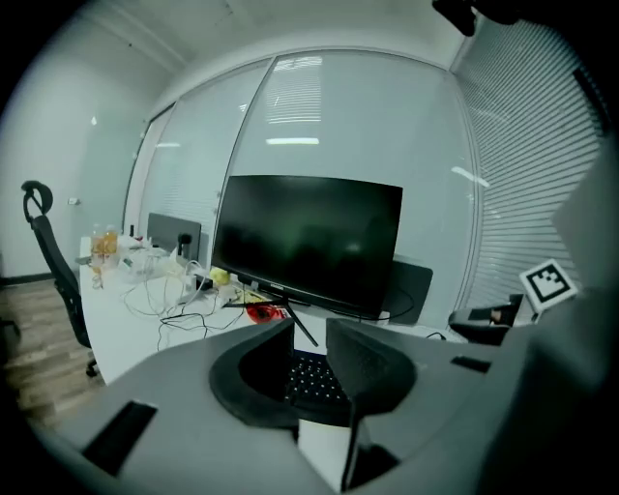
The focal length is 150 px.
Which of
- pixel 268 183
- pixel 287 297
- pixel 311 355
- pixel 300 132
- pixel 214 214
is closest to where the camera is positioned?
pixel 311 355

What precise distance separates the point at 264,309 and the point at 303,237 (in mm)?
273

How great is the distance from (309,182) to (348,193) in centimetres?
12.7

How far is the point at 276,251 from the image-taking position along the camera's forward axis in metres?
0.446

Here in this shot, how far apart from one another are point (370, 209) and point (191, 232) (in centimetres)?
93.5

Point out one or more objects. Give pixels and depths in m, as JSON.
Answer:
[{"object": "keys", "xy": [309, 380], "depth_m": 0.222}]

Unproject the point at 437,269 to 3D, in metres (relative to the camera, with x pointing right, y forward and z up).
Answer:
(0.551, 0.506, -0.096)

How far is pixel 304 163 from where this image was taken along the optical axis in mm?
614

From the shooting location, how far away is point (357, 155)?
56.3 centimetres

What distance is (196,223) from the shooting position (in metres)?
0.714

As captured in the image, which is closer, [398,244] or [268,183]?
[268,183]

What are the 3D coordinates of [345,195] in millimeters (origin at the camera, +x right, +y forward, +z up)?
(104, 397, 147)

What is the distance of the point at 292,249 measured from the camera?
432 millimetres

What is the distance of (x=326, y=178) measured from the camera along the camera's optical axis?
41.4 cm

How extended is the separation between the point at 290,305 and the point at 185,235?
56.4cm

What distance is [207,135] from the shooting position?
2.436ft

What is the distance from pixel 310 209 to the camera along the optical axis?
0.422m

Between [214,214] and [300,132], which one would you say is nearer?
[300,132]
